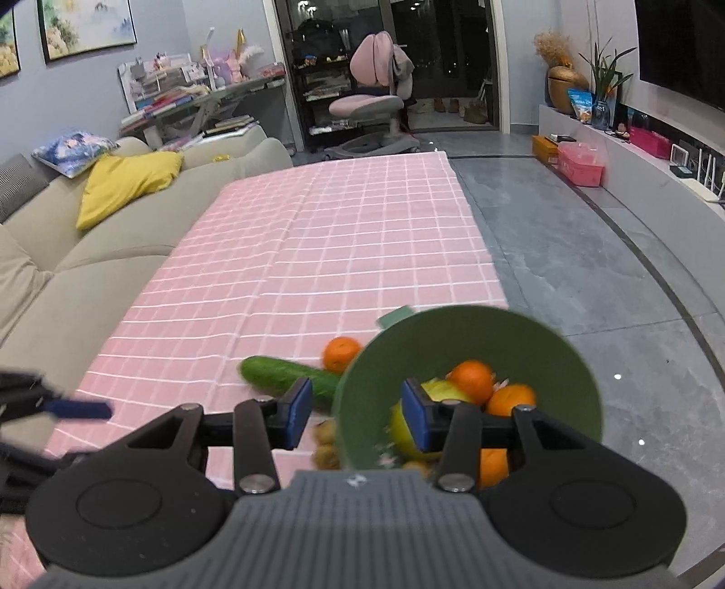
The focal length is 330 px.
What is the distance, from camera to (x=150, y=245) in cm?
74.5

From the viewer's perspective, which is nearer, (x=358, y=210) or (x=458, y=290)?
(x=458, y=290)

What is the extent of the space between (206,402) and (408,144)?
207.4 centimetres

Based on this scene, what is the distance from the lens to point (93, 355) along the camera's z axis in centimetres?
45.9

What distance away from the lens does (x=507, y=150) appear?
2028 mm

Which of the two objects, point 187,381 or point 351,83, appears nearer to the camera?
point 187,381

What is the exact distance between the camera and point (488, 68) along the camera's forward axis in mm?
2829

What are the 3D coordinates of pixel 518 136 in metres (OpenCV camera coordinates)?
(1.317, -1.378, 2.293)

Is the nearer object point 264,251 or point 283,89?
point 264,251

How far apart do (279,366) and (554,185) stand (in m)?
1.797

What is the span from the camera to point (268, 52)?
208.5 cm

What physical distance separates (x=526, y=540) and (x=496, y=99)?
310.5cm

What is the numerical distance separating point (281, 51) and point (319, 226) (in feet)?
7.896

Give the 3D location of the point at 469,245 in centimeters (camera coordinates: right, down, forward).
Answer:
(17.3, -9.2, 49.8)

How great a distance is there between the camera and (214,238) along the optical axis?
0.670 m

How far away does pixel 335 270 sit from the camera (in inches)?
19.76

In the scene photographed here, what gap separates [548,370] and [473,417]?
214 mm

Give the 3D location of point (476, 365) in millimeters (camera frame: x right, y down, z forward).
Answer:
(105, 53, 282)

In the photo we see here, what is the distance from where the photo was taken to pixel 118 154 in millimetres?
1173

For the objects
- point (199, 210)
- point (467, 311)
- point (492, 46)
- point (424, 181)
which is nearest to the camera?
point (467, 311)

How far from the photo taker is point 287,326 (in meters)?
0.424

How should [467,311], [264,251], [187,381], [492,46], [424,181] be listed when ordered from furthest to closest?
[492,46]
[424,181]
[264,251]
[187,381]
[467,311]

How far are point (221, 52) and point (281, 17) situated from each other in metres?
0.555
